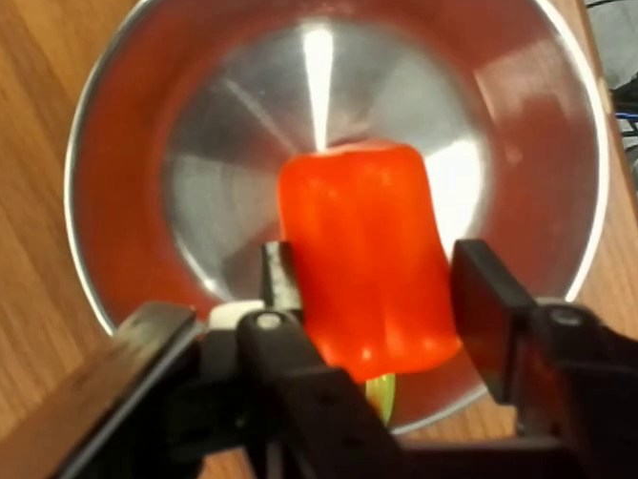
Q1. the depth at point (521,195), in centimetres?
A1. 20.0cm

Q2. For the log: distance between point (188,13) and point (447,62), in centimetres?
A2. 7.2cm

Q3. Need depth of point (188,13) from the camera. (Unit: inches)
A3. 6.7in

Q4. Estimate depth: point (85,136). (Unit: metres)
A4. 0.172m

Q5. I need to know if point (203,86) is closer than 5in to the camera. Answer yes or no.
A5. no

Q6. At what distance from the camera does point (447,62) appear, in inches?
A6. 7.6in

